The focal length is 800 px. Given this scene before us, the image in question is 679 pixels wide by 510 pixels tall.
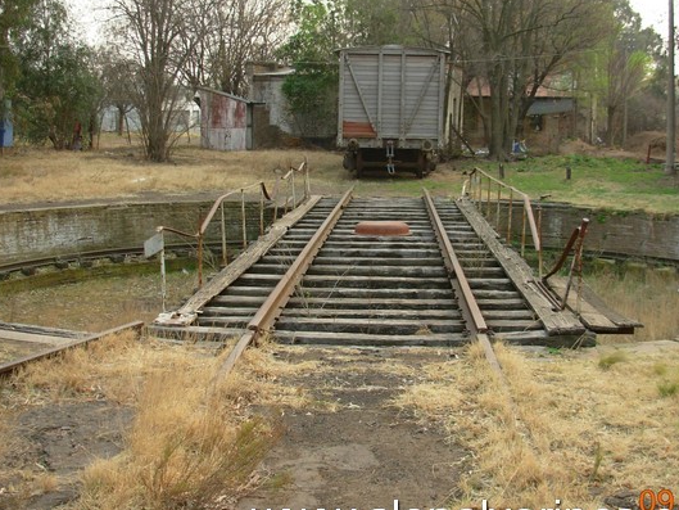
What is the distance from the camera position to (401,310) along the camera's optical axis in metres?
9.86

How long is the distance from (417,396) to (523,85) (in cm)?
3102

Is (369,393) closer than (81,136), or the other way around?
(369,393)

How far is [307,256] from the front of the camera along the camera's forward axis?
11.9 m

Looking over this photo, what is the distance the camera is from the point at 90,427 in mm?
5227

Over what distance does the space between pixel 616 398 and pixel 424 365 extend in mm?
1831

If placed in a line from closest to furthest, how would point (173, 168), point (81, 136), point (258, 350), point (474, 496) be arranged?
1. point (474, 496)
2. point (258, 350)
3. point (173, 168)
4. point (81, 136)

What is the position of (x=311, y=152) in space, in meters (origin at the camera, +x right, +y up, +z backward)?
(-1.46, 5.35, -41.60)

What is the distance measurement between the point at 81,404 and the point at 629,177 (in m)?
24.2

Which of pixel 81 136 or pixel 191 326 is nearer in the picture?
pixel 191 326

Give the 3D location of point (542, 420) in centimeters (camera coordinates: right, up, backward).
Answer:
(130, -106, -508)

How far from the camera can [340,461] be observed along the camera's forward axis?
481cm

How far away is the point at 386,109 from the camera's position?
80.1ft

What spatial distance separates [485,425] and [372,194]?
658 inches

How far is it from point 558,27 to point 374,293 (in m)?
27.5

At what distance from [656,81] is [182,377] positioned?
67.4 meters

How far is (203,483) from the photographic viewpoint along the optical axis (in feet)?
13.1

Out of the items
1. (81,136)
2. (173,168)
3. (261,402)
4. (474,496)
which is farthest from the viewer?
(81,136)

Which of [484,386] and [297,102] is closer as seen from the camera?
[484,386]

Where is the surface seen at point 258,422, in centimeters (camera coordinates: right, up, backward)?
(-51, -106, -517)

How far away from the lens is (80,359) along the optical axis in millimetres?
6557

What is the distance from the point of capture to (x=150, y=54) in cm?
3156

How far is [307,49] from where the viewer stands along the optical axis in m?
44.1
